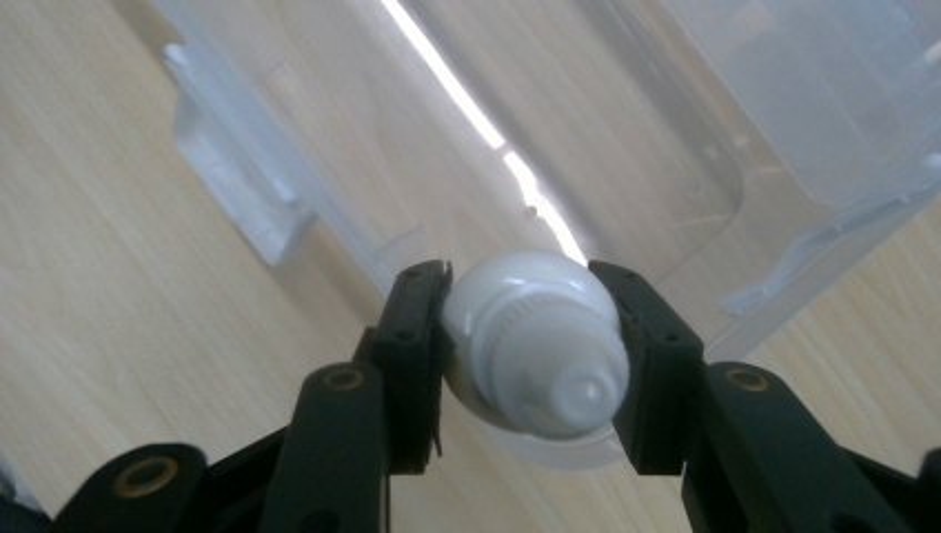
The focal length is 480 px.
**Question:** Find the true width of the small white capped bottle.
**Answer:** 0.028m

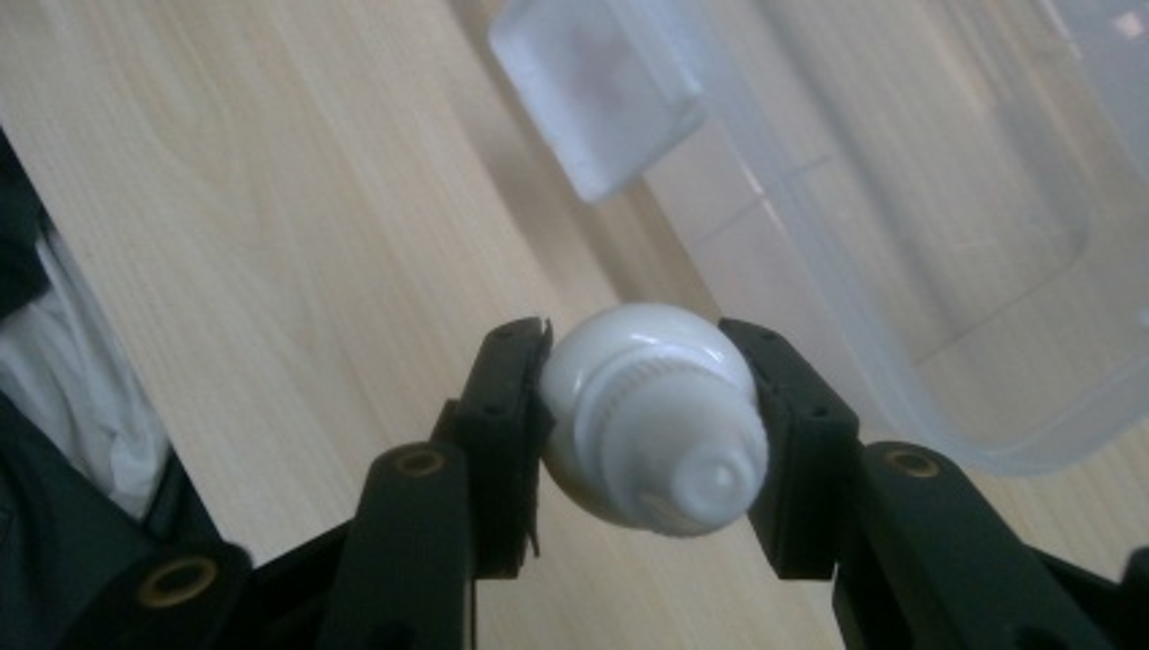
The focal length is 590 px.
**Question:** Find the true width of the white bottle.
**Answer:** 0.027m

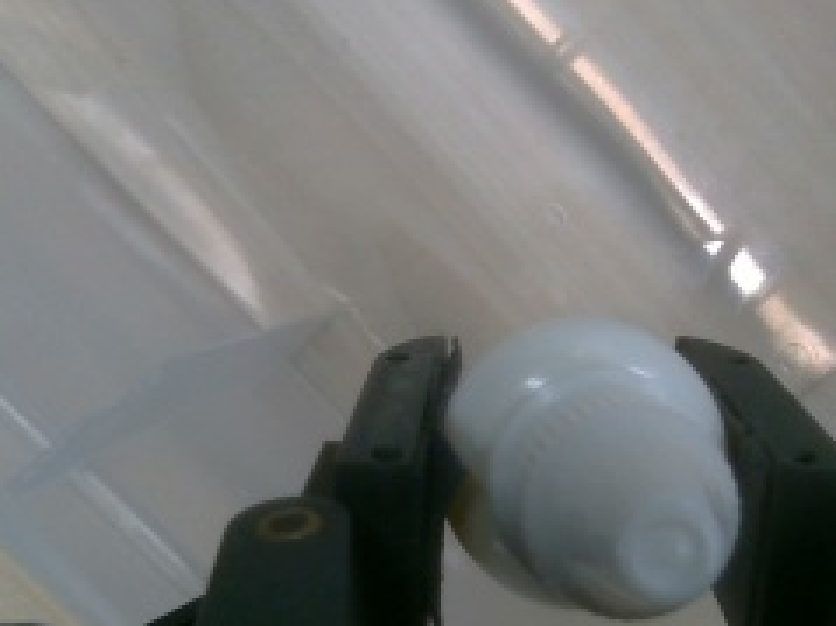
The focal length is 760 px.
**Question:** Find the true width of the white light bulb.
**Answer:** 0.026m

